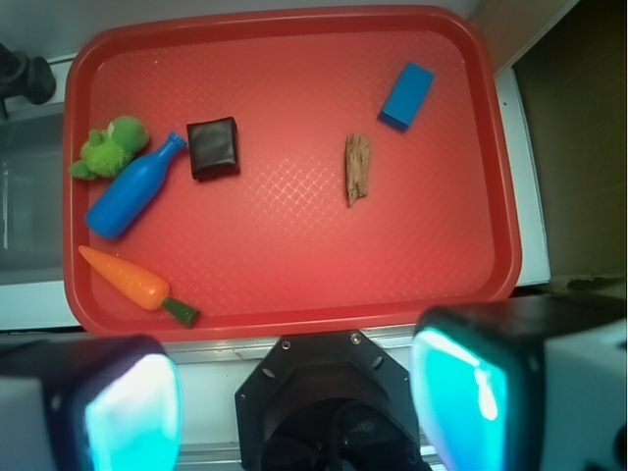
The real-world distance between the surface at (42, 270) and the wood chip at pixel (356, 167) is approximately 33.4 cm.
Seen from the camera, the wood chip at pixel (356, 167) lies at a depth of 31.1 cm.
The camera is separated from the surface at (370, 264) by 31.0 cm.
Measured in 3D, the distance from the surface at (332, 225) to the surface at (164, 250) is 16.3 cm.
